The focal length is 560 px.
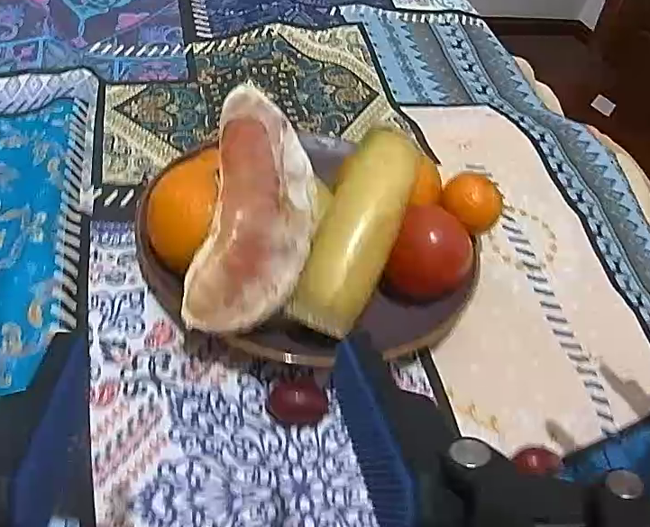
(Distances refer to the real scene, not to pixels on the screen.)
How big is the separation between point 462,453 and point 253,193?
176mm

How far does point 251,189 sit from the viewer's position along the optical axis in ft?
0.78

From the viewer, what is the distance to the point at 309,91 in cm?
42.8

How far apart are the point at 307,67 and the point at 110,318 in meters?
0.28

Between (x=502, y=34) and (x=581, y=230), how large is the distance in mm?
1833

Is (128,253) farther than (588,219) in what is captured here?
No

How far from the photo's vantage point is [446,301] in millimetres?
290

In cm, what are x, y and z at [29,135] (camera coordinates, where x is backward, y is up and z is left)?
(-32.7, 8.5, 19.7)

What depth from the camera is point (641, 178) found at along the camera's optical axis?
450 mm

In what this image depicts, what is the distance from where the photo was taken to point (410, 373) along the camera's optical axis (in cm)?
27.8

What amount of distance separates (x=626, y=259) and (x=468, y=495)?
0.37 m

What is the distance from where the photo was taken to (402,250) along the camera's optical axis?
278 millimetres

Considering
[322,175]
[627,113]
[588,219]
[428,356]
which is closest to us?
[428,356]

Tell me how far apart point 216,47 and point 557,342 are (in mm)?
357

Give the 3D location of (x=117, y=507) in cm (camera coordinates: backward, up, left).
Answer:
(-20.5, -10.5, 8.1)

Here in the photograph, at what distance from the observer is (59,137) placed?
318 millimetres

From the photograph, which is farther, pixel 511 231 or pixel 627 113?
pixel 627 113

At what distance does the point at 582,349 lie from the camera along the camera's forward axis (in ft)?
1.03

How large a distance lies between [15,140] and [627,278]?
0.44 m

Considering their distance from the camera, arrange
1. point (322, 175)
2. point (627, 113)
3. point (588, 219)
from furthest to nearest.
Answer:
point (627, 113) → point (588, 219) → point (322, 175)

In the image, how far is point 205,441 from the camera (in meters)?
0.23

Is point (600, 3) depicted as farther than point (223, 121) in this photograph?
Yes

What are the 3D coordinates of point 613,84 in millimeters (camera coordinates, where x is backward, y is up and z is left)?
(-1912, 657, -1179)
